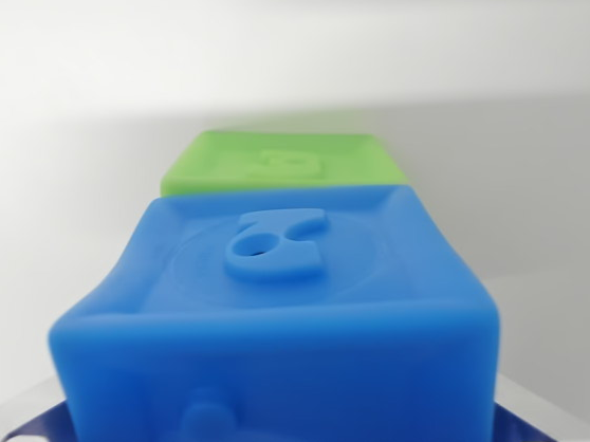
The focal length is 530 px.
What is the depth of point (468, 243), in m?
0.171
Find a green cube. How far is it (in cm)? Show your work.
Location: (221, 161)
Edges: (173, 164), (386, 153)
Size in pixels = √((386 - 173)² + (164 - 153)²) = 213 px
Physical size ≈ 5.8 cm
Depth = focal length × physical size / size in pixels = 530 × 5.8 / 213 = 14.4 cm
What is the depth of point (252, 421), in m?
0.074
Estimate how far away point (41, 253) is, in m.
0.172
